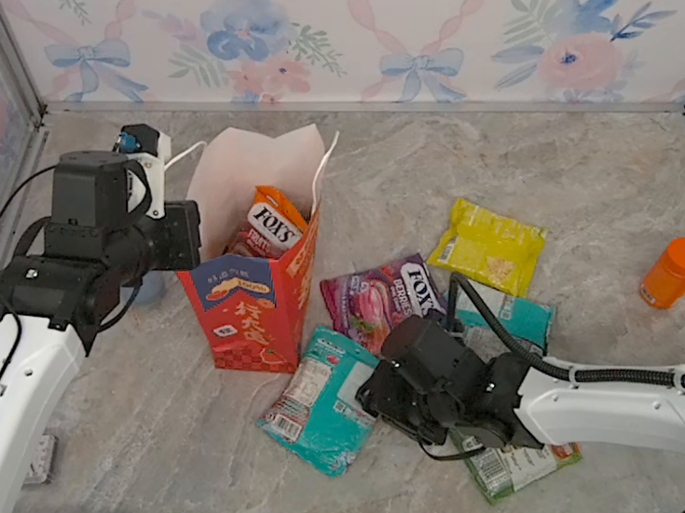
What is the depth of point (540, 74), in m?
1.22
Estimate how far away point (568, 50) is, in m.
1.19
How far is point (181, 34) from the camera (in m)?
1.16
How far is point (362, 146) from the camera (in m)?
1.18
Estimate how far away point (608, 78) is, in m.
1.23
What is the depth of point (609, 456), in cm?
85.9
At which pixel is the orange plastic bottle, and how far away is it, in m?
(680, 263), 0.915 m
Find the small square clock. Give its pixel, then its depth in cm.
(38, 471), 81.5 cm
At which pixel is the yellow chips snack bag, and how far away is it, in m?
(480, 246), 1.009 m
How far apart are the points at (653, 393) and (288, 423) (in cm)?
46.1
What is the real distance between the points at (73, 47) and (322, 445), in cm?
76.8
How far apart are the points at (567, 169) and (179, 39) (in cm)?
68.0
